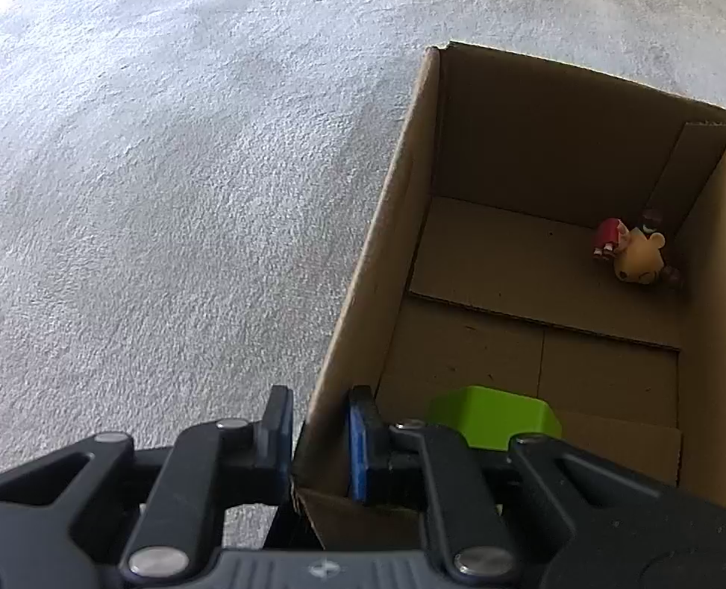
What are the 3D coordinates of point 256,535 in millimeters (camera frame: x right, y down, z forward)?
(-38, 90, 189)

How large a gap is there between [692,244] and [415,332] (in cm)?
13.6

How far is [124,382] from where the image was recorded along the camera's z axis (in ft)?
0.759

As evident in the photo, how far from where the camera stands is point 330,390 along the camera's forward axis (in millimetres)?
133

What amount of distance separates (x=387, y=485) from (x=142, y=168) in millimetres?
276

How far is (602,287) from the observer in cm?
24.2

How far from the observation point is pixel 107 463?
3.07 inches

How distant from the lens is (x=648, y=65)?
1.295 ft

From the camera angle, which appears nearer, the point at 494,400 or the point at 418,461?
the point at 418,461

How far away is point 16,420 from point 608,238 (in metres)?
0.284

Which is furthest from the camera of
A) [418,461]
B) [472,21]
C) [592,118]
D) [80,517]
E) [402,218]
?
[472,21]

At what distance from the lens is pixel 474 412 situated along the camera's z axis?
163mm

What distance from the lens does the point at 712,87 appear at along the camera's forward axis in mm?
380

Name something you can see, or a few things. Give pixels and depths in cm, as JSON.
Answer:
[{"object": "cardboard box", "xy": [724, 337], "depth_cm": 17.8}]

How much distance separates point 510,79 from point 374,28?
243 mm

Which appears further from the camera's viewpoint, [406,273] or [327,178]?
[327,178]

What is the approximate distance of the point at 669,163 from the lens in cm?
21.3

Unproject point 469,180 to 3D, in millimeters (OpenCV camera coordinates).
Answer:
(51, -54, 258)
